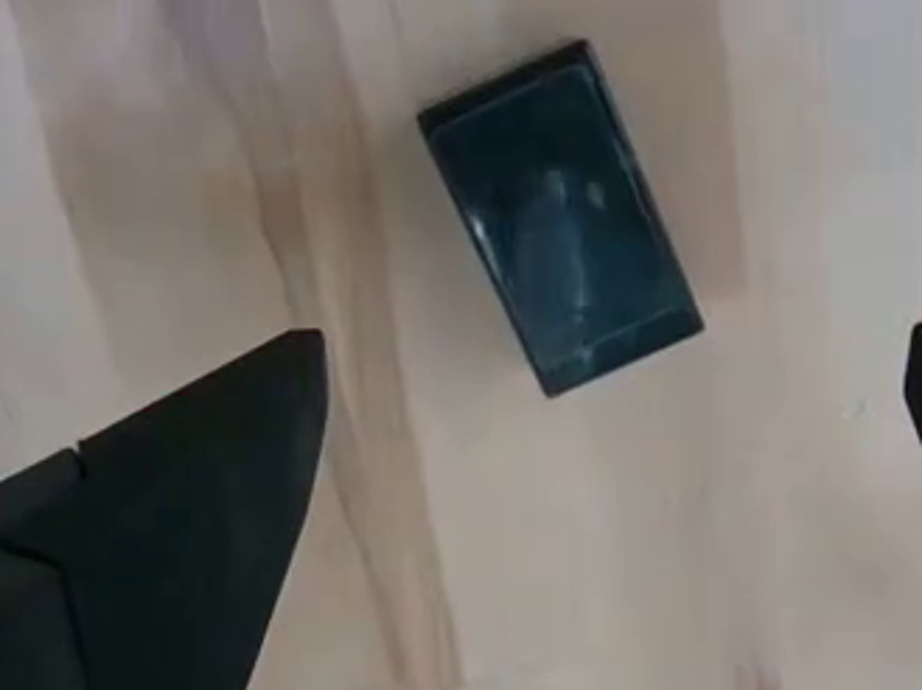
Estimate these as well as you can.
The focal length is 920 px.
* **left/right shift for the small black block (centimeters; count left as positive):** 1.0
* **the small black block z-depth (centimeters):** 16.9
